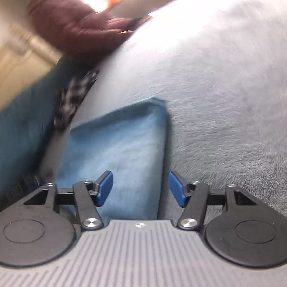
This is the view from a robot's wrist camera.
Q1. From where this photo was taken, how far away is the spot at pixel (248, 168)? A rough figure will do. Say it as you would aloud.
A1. fourteen centimetres

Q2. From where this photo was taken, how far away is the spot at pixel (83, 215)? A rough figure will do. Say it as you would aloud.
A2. six centimetres

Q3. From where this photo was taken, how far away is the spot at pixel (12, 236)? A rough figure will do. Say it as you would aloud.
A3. four centimetres

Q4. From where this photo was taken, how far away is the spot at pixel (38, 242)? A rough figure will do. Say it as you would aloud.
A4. four centimetres

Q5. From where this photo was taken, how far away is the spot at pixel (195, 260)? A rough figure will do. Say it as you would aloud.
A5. four centimetres

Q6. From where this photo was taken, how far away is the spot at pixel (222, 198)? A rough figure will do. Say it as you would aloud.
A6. nine centimetres

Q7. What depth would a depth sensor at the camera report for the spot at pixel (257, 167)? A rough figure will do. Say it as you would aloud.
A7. fourteen centimetres

